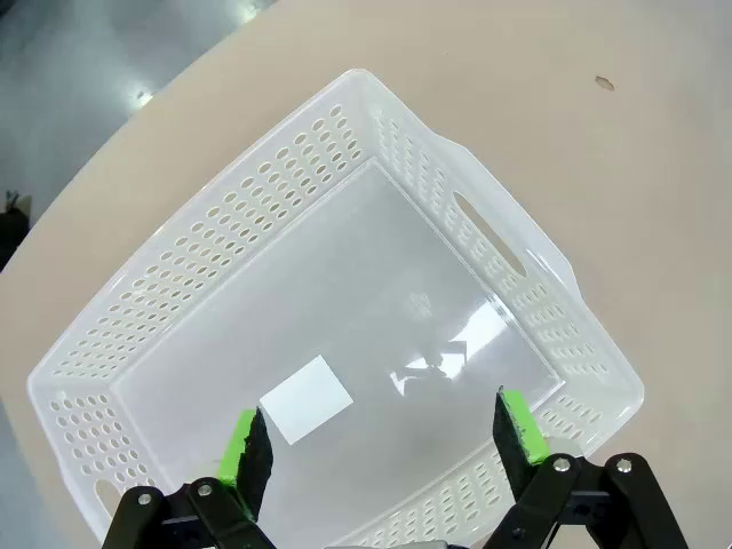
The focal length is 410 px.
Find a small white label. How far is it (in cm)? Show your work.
Location: (311, 395)
Opposite edges: (289, 377), (322, 423)
Size in the image = sqrt((322 - 289)^2 + (423 - 377)^2) = 57 px
True size ≈ 3.3 cm
Distance = focal length * true size / size in the image = 410 * 3.3 / 57 = 23.7 cm
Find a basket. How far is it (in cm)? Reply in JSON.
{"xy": [355, 285], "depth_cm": 24.8}
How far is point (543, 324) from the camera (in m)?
0.214
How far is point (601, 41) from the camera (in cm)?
27.8
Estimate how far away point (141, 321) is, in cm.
22.8
